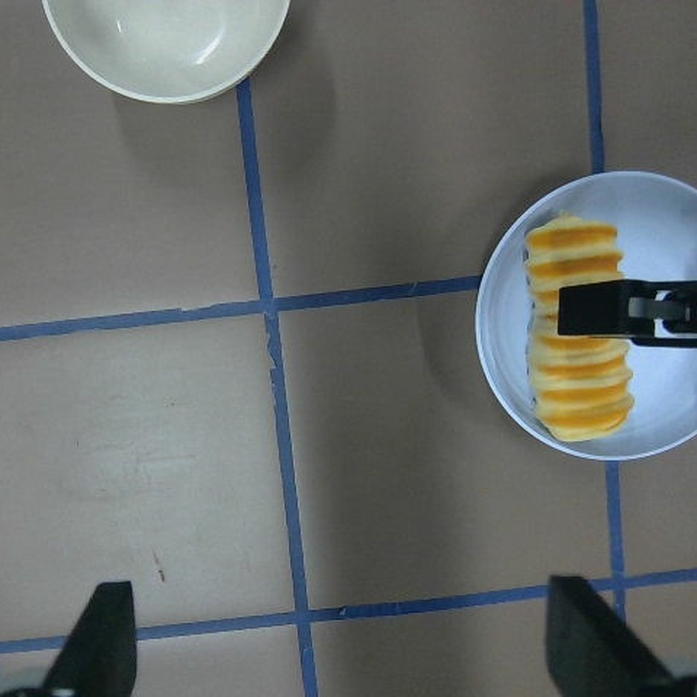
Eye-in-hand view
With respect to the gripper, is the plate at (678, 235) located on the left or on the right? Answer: right
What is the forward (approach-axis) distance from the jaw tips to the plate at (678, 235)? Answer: 330 mm
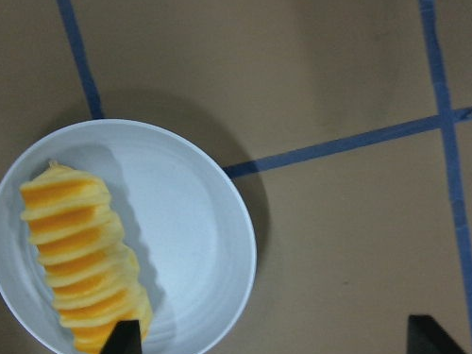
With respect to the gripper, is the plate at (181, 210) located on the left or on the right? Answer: left
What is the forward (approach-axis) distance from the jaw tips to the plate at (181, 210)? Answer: 180 mm
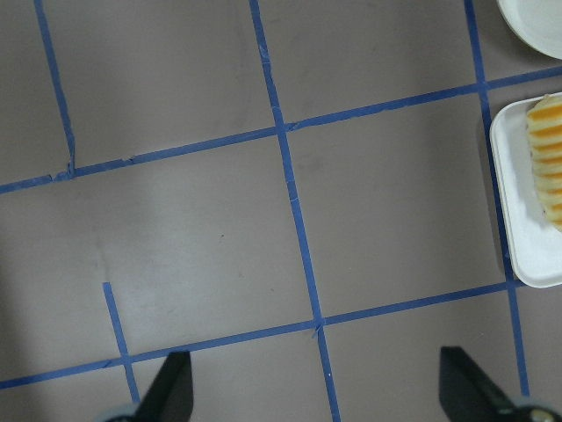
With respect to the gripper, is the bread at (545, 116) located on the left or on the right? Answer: right
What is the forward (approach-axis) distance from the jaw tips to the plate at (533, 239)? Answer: 327 mm
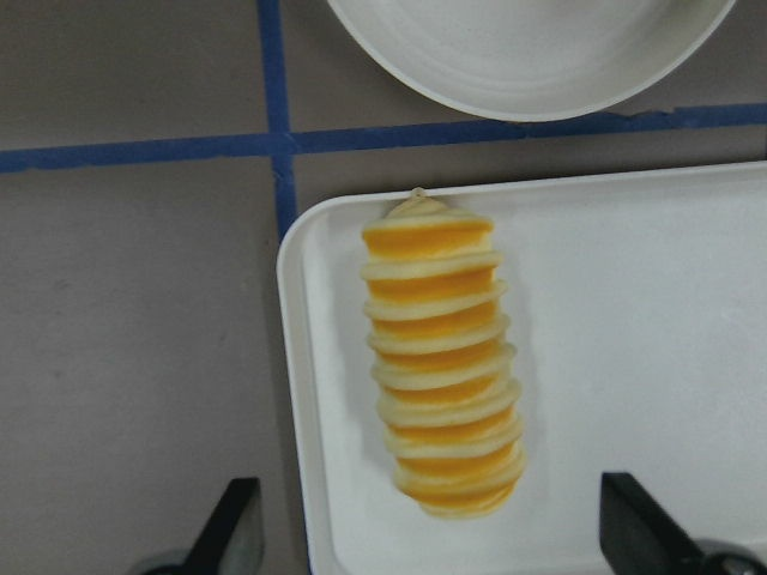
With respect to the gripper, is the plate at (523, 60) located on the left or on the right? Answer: right
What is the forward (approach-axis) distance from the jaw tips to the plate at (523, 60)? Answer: 105 mm
